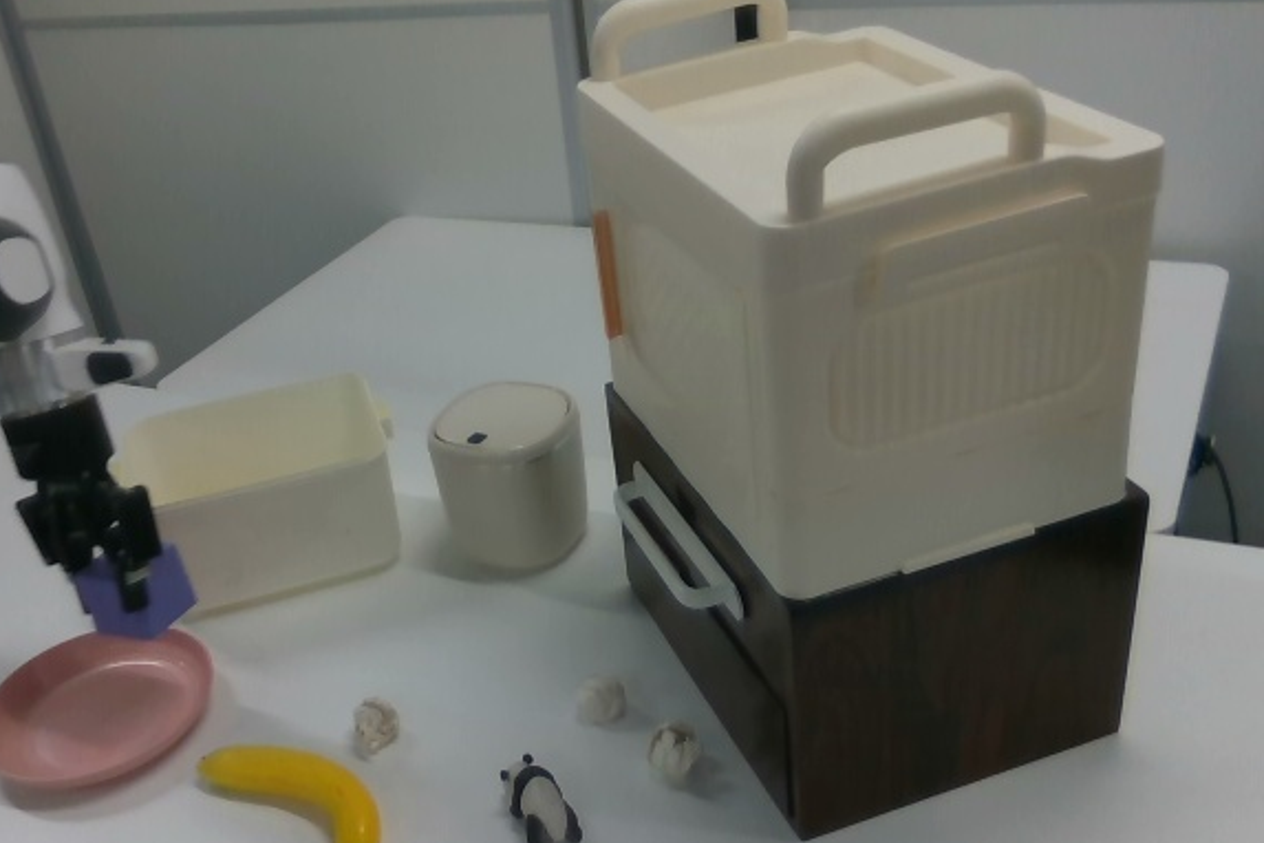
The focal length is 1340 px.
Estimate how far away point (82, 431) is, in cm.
102.8
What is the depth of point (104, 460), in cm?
104.3
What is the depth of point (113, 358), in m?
1.015
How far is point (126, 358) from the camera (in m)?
1.017
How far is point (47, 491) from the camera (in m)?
1.070
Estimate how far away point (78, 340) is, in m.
1.019
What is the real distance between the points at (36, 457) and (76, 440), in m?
0.032
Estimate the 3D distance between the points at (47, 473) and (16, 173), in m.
0.223
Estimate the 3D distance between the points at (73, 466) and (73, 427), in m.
0.030
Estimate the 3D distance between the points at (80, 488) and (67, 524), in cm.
4.4
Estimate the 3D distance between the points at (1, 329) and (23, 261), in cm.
5.3
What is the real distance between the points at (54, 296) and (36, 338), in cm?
3.4
